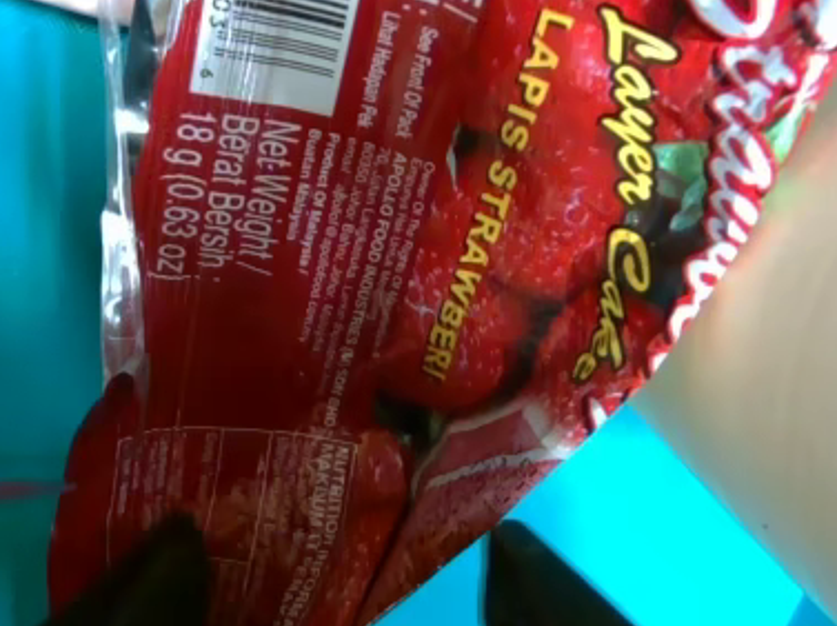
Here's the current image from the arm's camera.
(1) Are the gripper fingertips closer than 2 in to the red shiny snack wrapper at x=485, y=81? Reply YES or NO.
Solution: NO.
